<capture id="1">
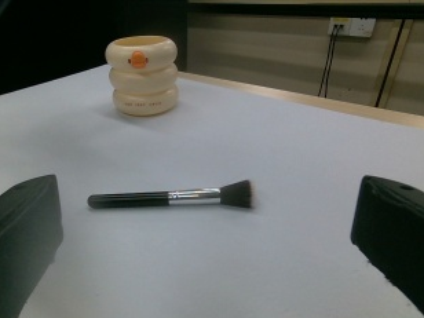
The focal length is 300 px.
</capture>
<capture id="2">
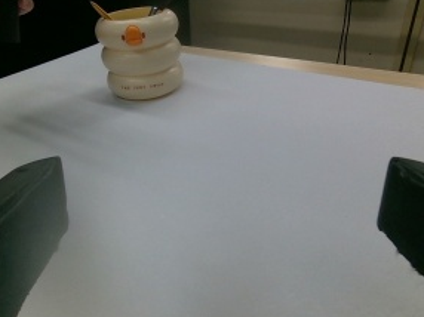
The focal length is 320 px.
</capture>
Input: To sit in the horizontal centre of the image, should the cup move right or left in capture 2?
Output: right
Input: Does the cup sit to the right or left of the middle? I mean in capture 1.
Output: left
